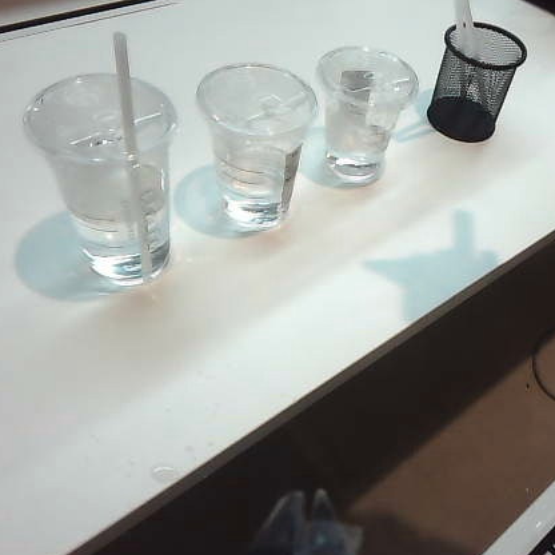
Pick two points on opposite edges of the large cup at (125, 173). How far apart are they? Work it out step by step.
True size ~ 15.8 cm
Endpoints: (79, 76), (166, 260)
Size in the image = sqrt((166 - 79)**2 + (260 - 76)**2) = 204 px
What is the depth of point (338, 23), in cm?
82.7
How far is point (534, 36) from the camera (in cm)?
90.1
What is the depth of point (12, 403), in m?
0.43
